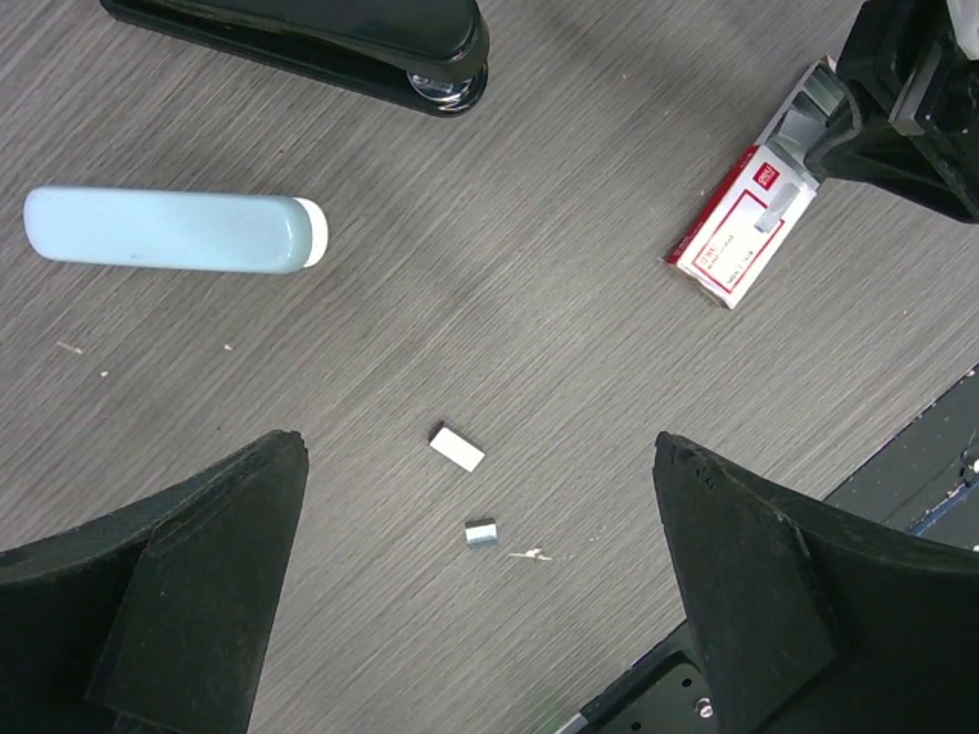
Question: how far from the red-and-white box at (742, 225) are the gripper tips right now
Answer: 201 mm

Question: How much lateral travel brings the tool tip in line with the stapler at (416, 54)?
Answer: left: 20 mm

Question: Please estimate how far the stapler at (416, 54) lies ahead of the gripper tips along its pointing axis.
Answer: 125 mm

